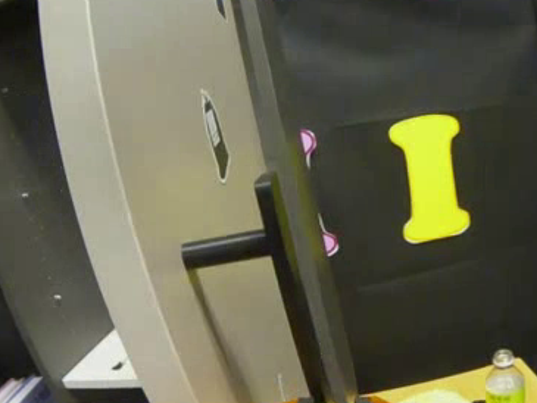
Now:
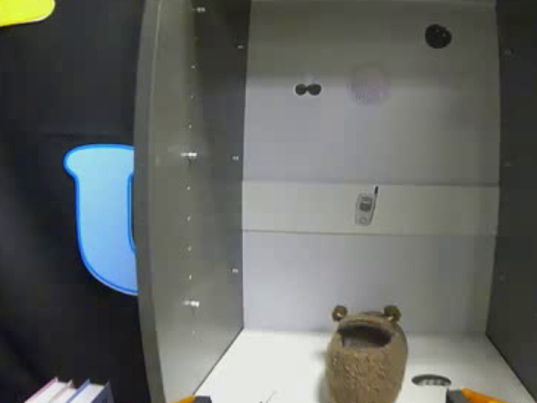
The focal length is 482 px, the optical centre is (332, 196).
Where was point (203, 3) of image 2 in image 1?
[6, 84]
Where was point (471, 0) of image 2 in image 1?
hidden
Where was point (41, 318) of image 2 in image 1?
[3, 337]
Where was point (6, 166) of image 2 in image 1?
out of view
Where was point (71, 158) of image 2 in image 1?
out of view
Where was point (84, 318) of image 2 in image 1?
hidden
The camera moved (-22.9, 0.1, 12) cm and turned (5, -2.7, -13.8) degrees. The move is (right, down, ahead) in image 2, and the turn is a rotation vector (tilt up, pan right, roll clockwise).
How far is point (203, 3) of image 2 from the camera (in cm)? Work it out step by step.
Same point in image 1: (6, 84)
Lens distortion: too large to triangulate
Depth by eye: about 43.5 cm
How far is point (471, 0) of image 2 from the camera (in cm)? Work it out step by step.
Same point in image 1: hidden, so can't triangulate
Depth by eye: about 59.4 cm
